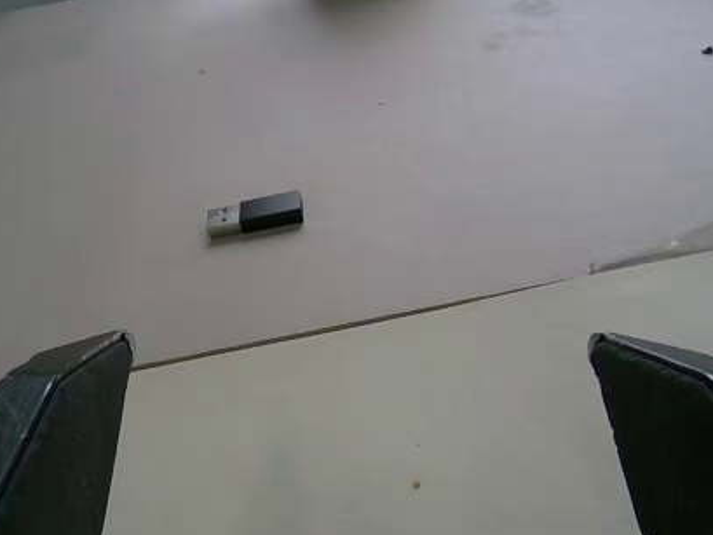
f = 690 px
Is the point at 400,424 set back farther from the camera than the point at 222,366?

No.

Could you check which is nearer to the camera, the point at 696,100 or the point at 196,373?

The point at 196,373.

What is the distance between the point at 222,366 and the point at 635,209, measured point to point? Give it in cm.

Roughly 13.0 cm.

